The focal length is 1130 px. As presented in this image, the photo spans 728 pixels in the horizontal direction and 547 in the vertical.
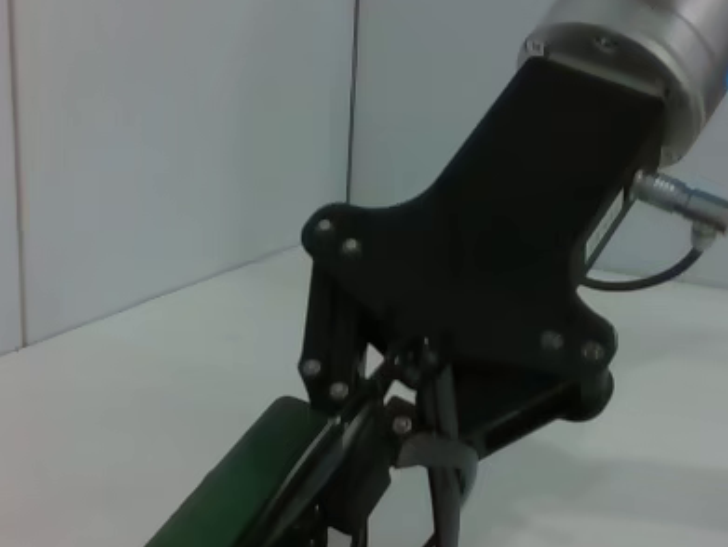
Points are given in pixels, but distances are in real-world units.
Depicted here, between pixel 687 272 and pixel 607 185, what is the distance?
1.841ft

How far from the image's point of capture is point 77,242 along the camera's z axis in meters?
0.635

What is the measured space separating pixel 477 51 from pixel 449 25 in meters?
0.031

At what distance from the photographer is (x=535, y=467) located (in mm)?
498

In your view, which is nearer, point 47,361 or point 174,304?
point 47,361

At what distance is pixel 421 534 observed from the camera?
1.411ft

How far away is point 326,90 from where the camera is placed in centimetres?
89.5

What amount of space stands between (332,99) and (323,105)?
16 mm

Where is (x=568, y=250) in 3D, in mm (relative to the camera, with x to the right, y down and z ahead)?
(55, -6, 306)

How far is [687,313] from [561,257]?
0.486 m

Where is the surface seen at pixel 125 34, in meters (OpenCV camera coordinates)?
(-0.133, -0.134, 0.645)

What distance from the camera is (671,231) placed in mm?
844

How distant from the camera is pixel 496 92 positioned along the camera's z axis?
0.886 m

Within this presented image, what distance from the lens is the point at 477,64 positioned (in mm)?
890

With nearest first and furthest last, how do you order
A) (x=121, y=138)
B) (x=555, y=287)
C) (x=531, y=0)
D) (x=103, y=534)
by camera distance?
(x=555, y=287) < (x=103, y=534) < (x=121, y=138) < (x=531, y=0)

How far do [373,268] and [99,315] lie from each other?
39.2cm

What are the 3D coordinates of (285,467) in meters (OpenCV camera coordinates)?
(-0.021, 0.051, 0.296)

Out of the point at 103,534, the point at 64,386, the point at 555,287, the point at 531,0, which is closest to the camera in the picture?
the point at 555,287

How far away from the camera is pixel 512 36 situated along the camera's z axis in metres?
0.872

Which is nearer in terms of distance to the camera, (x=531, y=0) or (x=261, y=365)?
(x=261, y=365)

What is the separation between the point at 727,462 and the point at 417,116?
0.473 m

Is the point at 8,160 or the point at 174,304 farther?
the point at 174,304

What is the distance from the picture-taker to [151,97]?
678 mm
